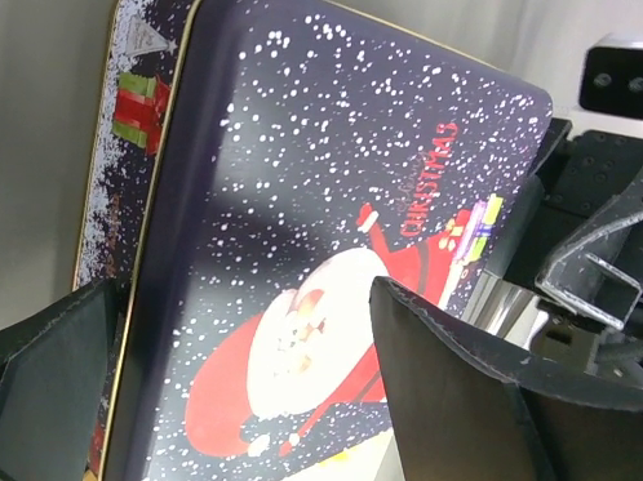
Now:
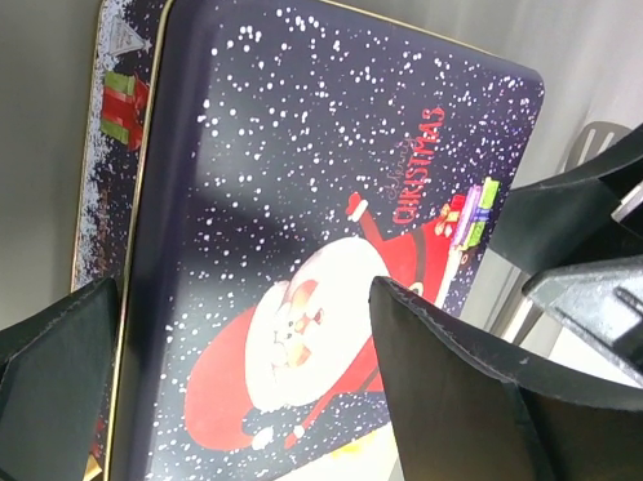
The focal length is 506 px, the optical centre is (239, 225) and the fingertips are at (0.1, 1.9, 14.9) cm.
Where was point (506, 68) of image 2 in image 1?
[519, 87]
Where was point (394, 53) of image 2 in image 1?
[415, 66]
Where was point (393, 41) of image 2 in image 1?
[414, 55]
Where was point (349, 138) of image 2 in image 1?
[365, 149]
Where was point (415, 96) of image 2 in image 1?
[431, 110]
